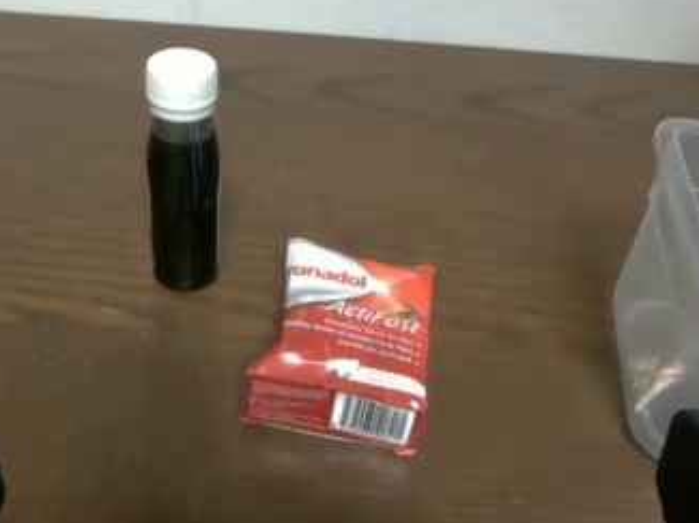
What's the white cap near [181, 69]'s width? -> Roughly 2.8 cm.
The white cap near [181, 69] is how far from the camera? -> Roughly 28.9 cm.
